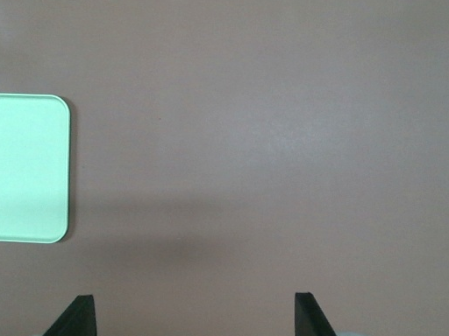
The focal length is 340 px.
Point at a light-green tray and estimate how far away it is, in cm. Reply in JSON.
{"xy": [2, 143], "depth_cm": 60.7}
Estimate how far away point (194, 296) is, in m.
0.609
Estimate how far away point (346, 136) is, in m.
0.588
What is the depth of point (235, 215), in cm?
60.1
